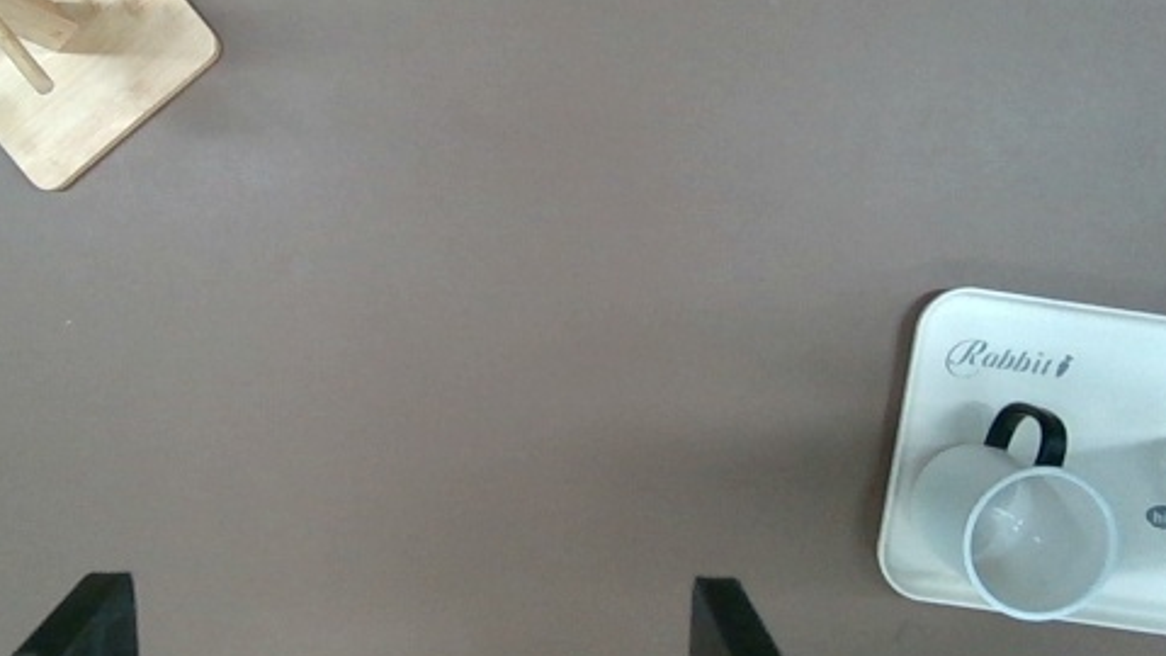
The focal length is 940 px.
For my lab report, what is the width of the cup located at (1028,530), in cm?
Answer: 9.5 cm
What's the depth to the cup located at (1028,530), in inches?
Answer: 25.5 in
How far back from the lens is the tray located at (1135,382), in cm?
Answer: 65.3 cm
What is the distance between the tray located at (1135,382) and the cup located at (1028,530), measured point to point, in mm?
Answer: 129 mm
